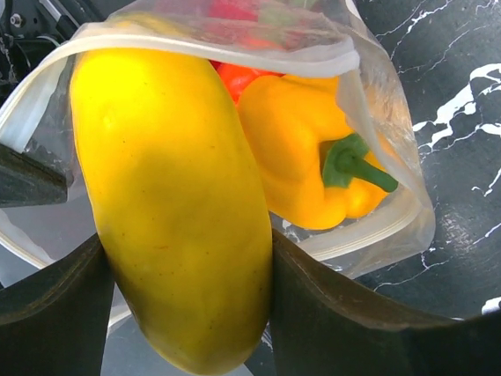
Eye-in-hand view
<question>Along the approach direction, how far must the gripper still advance to reach the yellow pepper at (310, 159)?
Options: 3.4 cm | 5.6 cm</question>
<answer>3.4 cm</answer>
<question>Relative to my gripper, is the yellow pepper at (310, 159) on the left or the right?
Options: right | left</question>
<answer>right</answer>
<question>How long is a straight line from the fingertips to the long yellow fruit at (174, 199)?
Options: 7.8 cm | 4.9 cm</question>
<answer>4.9 cm</answer>
